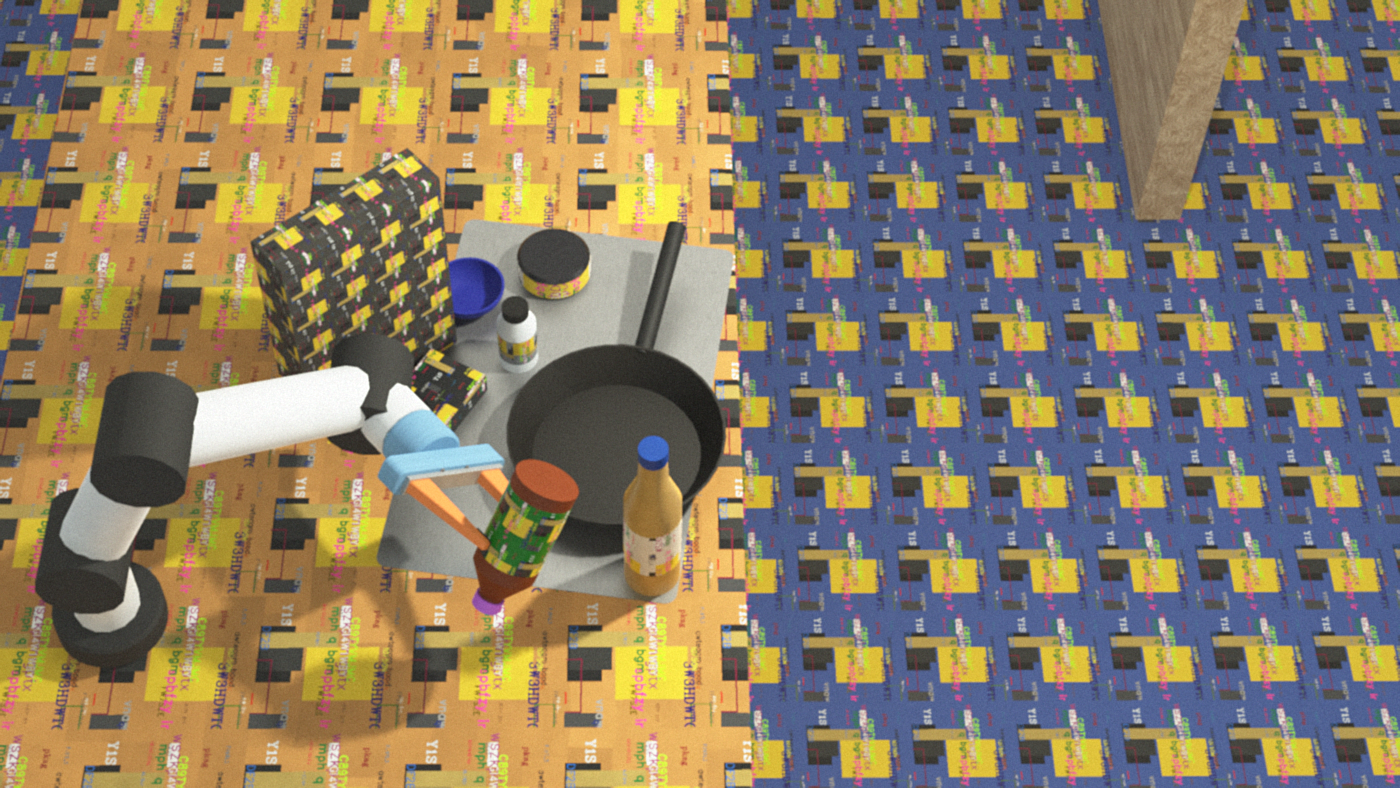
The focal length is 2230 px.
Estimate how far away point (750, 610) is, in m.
3.434
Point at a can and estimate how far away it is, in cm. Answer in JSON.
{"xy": [553, 263], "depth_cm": 257.8}
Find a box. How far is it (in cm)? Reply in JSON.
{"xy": [447, 387], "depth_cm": 247.8}
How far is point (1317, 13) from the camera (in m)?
4.236
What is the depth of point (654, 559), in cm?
229.9
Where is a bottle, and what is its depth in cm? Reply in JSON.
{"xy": [652, 523], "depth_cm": 224.5}
